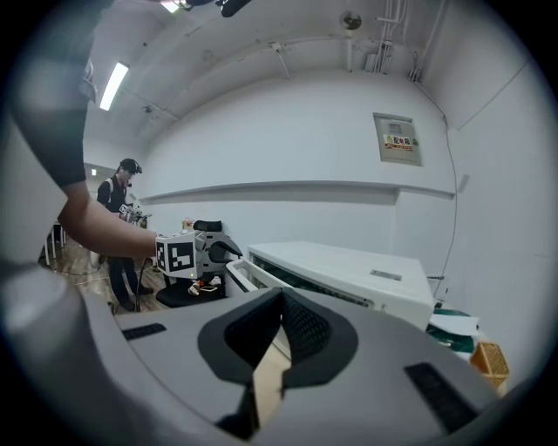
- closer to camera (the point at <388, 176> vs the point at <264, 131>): The point at <388, 176>
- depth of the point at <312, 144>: 110 cm
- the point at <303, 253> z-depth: 33 cm
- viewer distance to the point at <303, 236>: 127 cm
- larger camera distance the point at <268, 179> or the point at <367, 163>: The point at <268, 179>
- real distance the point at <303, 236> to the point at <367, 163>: 89 cm
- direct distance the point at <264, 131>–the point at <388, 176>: 130 cm
